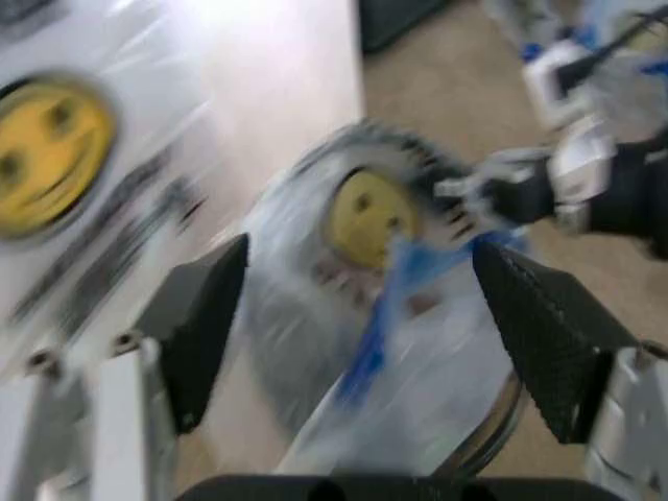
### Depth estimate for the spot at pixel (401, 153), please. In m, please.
0.343m

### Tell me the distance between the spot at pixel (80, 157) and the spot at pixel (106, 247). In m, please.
0.079m

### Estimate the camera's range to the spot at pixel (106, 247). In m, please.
0.371m

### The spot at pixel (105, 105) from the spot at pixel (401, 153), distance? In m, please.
0.293m

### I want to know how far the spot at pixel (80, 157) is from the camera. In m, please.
0.328m

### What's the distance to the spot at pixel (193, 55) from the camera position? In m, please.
0.407m

